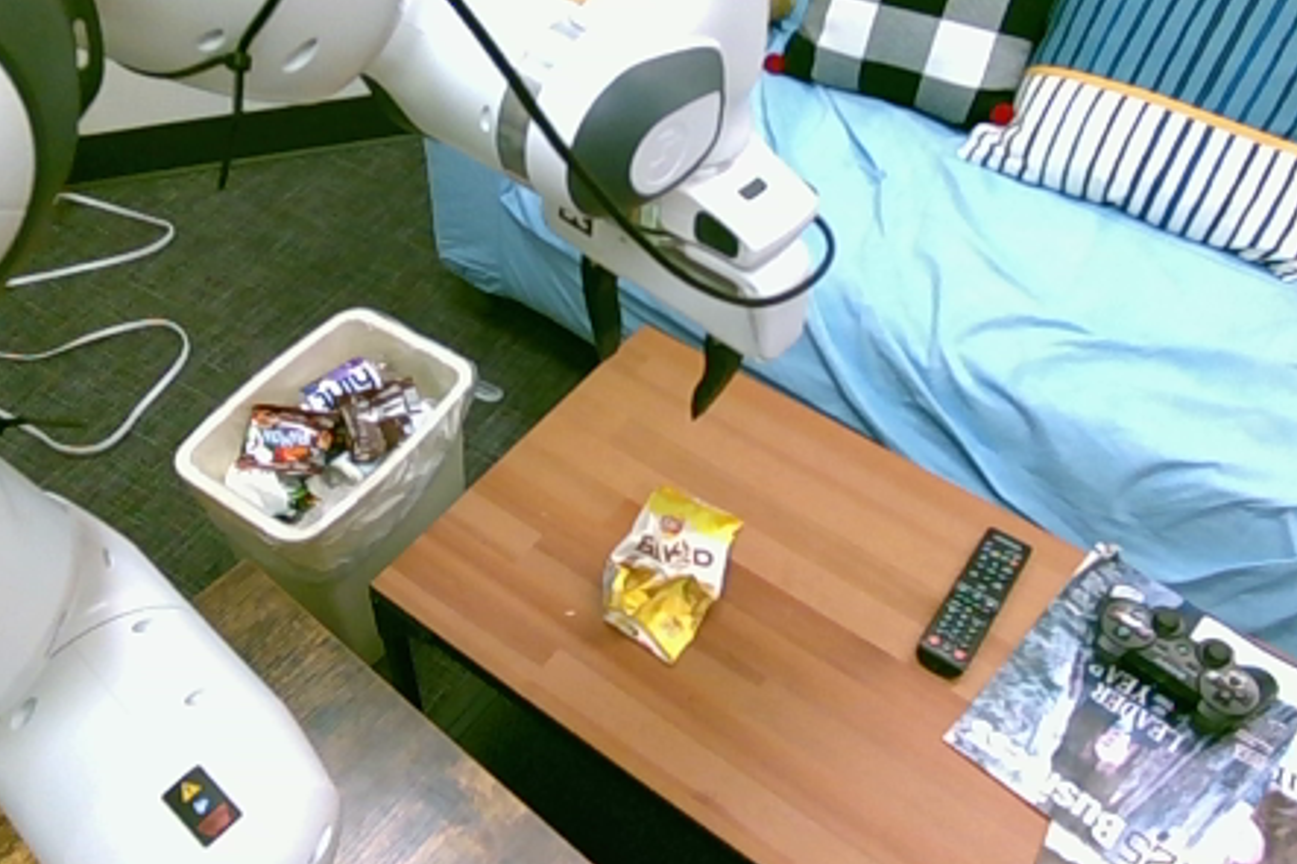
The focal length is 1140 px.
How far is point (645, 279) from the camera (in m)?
0.75
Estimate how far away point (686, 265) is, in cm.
71.1
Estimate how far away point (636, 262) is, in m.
0.75
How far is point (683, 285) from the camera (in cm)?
72.3
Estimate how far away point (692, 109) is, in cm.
56.4
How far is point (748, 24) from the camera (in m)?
0.59
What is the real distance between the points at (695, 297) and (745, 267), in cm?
6.5
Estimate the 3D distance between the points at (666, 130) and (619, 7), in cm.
6.3
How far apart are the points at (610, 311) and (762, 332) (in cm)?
15.3
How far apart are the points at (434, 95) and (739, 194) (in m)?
0.18
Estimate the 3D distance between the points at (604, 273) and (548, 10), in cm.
25.1
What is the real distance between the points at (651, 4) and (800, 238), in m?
0.19
